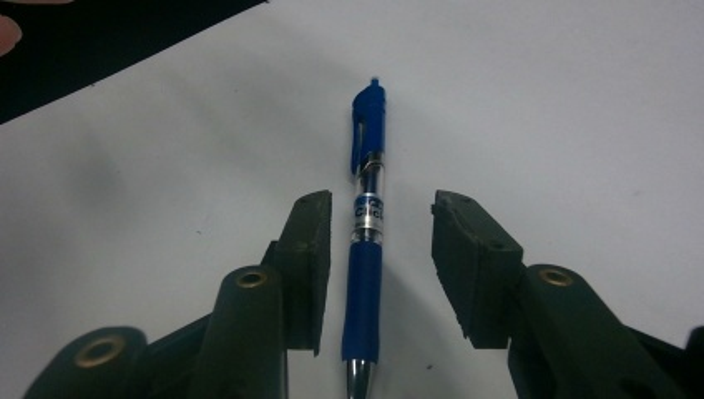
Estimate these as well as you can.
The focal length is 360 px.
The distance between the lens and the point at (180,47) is 9 inches.
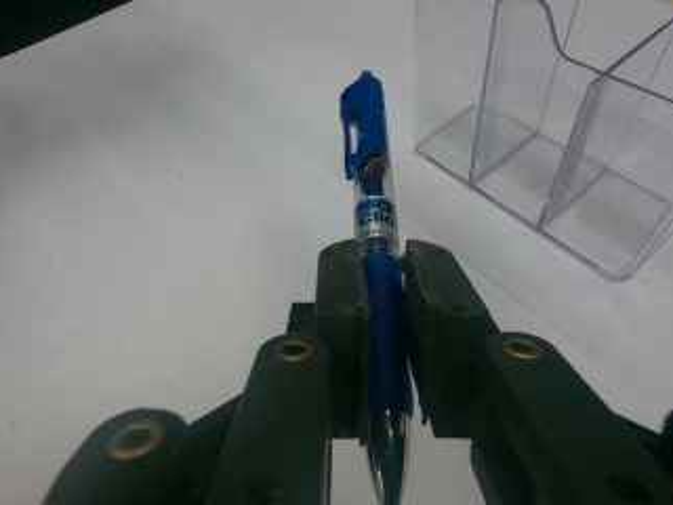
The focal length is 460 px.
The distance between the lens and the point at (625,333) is 7 inches.
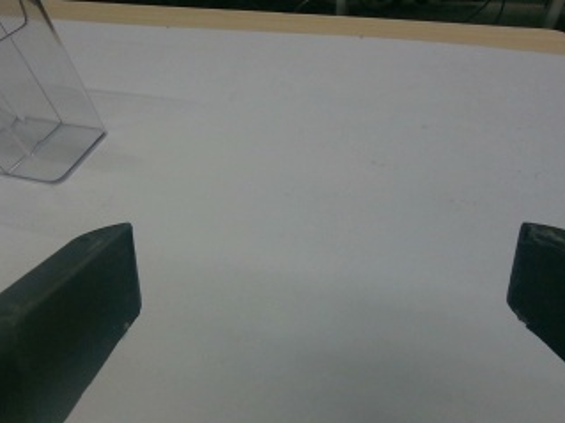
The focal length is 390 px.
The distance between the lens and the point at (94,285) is 3 inches.
